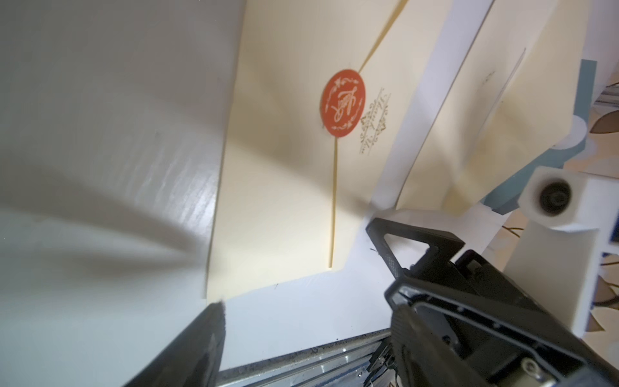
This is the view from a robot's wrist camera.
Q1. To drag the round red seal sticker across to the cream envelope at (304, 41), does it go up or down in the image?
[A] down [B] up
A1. [B] up

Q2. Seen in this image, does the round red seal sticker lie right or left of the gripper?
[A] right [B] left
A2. [A] right

